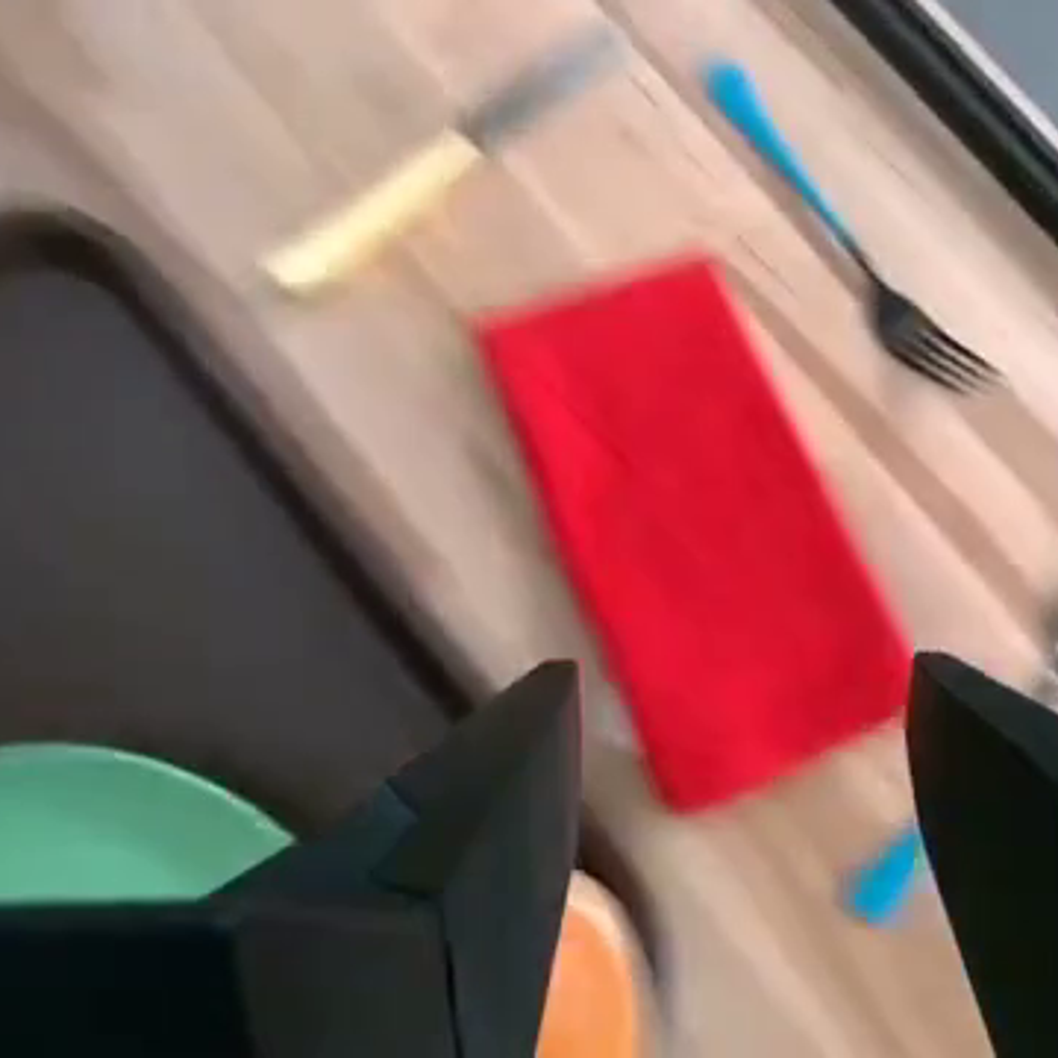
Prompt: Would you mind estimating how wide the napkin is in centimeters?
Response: 11.4 cm

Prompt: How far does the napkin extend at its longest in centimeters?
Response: 22.3 cm

